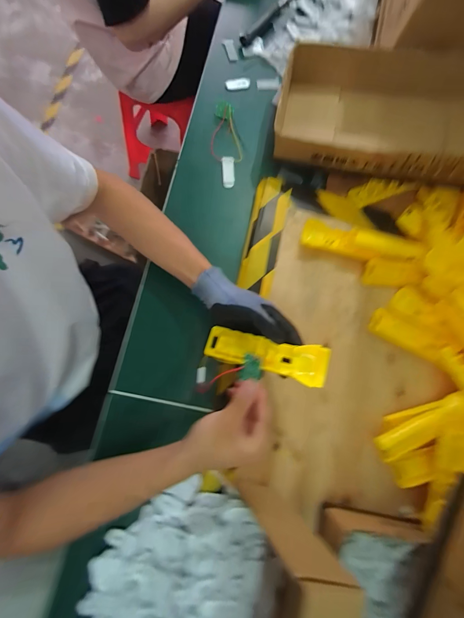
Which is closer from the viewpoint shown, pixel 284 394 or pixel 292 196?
pixel 284 394

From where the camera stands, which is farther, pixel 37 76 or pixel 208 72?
pixel 37 76

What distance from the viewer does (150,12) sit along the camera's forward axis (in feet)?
1.916

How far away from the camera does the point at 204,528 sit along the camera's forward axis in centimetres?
37.0

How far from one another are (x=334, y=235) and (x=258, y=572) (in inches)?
19.53

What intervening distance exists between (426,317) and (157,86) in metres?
0.908

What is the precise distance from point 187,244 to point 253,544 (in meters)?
0.406

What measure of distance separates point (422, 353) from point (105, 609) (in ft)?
1.980

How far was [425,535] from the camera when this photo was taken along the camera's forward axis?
1.189ft

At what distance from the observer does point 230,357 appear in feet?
1.268

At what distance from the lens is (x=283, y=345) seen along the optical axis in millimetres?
371

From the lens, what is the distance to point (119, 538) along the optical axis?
0.386 metres

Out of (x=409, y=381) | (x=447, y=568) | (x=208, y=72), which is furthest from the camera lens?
(x=208, y=72)

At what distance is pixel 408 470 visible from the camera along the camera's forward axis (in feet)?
1.417

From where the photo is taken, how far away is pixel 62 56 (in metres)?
1.396

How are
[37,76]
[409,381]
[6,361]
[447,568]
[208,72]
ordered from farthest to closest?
[37,76] > [208,72] > [409,381] > [447,568] > [6,361]

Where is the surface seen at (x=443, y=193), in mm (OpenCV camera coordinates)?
(403, -221, 526)

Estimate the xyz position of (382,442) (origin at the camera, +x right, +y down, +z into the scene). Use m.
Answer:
(0.230, 0.203, 0.420)

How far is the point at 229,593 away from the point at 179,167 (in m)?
0.631

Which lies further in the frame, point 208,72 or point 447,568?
point 208,72

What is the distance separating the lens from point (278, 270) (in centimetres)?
48.4

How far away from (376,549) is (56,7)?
244.7 centimetres

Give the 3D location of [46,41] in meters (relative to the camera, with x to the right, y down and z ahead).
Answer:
(-0.955, -1.377, 1.417)
